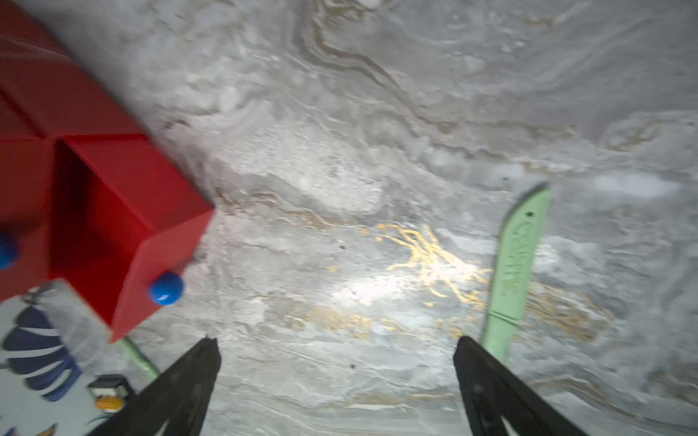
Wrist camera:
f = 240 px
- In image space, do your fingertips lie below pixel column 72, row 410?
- no
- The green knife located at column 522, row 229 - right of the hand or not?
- yes
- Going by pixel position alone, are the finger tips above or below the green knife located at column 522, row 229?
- below
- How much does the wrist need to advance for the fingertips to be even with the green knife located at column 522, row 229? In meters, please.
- about 0.070 m
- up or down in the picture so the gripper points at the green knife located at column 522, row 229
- up
